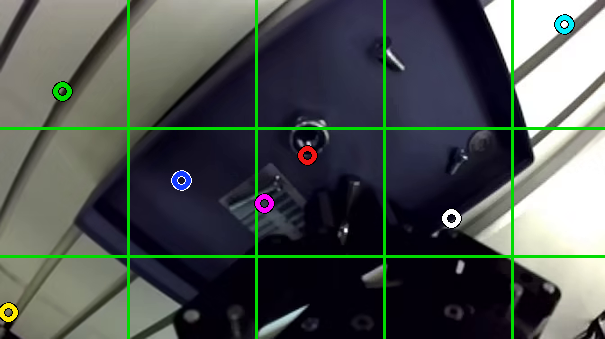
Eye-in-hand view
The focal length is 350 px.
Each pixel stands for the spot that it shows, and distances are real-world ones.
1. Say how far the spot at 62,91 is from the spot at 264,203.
124 millimetres
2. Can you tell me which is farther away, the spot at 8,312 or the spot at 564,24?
The spot at 8,312
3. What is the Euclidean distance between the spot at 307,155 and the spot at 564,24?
173 millimetres
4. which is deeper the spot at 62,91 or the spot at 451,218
The spot at 451,218
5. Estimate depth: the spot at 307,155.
168 millimetres
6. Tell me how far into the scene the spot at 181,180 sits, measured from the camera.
171 millimetres
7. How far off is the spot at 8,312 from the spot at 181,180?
279 millimetres
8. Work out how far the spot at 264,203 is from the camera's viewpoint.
181 millimetres
